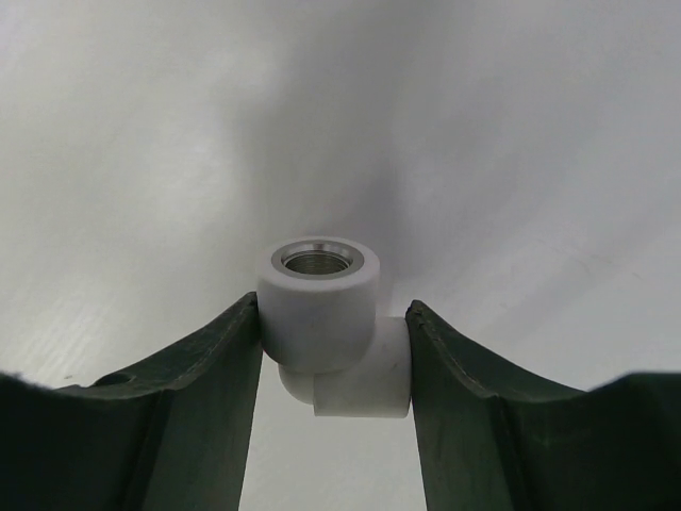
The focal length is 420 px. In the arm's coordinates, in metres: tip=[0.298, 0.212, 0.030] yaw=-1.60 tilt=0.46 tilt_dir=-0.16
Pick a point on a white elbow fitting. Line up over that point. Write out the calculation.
White elbow fitting: at (344, 357)
Spot straight below the gripper: (334, 305)
Offset right in the picture ≈ 0.002 m
Offset up in the picture ≈ 0.001 m
Picture right, in the arm's axes = (cos(yaw), sin(yaw)) = (cos(-1.60), sin(-1.60)) = (-0.029, -1.000)
Picture up, in the arm's axes = (-sin(yaw), cos(yaw)) = (1.000, -0.029)
Move = offset right × picture right + offset up × picture up = 0.002 × (-0.029, -1.000) + 0.001 × (1.000, -0.029) = (0.001, -0.002) m
New position = tip + move = (0.298, 0.212) + (0.001, -0.002) = (0.299, 0.210) m
Distance to move = √(0.001² + (-0.002)²) = 0.002 m
Lined up before the move (within 0.02 m)? 0.002 < 0.02, so yes
